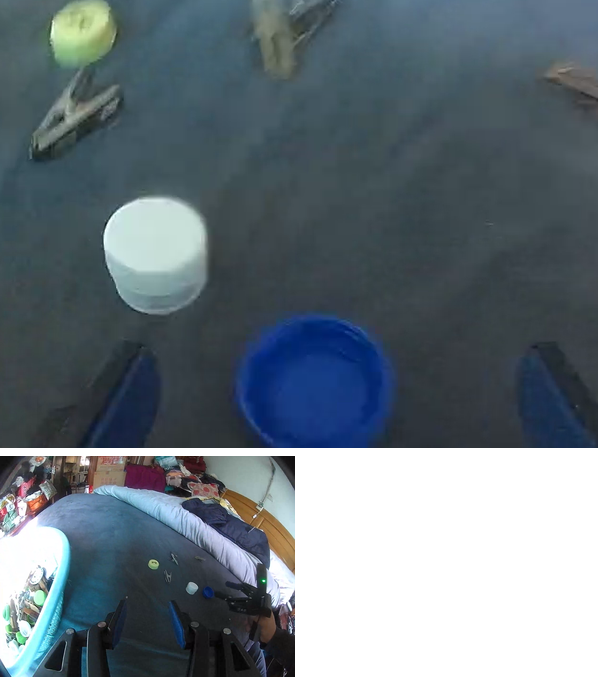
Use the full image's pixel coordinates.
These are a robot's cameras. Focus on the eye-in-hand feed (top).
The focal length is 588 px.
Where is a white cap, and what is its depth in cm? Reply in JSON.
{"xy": [154, 255], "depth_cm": 15.6}
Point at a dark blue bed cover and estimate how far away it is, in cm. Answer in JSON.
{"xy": [433, 217], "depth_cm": 18.8}
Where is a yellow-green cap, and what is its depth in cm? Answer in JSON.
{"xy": [83, 32], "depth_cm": 23.1}
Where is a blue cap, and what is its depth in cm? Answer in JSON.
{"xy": [316, 388], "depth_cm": 15.0}
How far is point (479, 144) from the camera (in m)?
0.209
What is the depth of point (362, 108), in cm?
21.9
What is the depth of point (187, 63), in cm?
23.4
